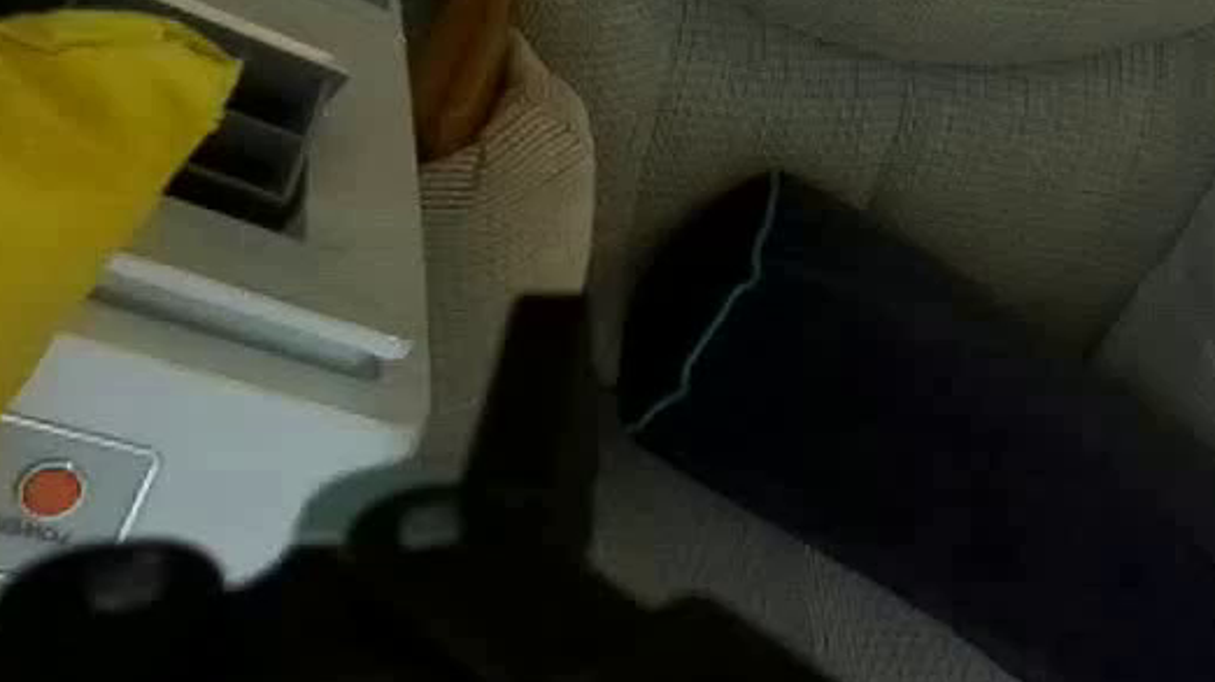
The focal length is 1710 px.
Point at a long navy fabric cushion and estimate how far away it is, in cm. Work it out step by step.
Pixel: (836, 387)
Edges: (915, 604), (1069, 360)
Size in pixels = √((1069 - 915)² + (604 - 360)²) = 289 px
Real size ≈ 16.1 cm
Depth = focal length · real size / size in pixels = 1710 · 16.1 / 289 = 95.3 cm
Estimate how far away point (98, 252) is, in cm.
37.8
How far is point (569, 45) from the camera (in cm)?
87.8
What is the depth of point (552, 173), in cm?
72.6
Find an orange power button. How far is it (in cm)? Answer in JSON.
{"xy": [50, 485], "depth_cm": 47.9}
